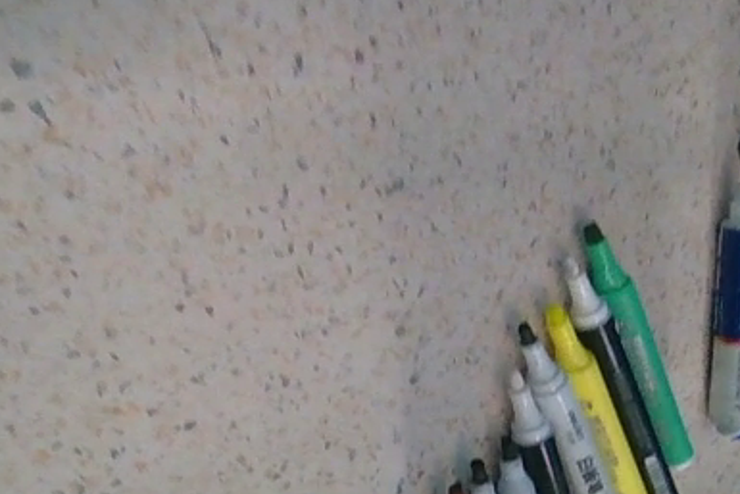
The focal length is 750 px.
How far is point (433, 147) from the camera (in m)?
0.228
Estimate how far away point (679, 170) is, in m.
0.297
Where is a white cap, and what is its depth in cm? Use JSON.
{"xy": [589, 312], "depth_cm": 26.4}
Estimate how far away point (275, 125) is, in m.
0.199
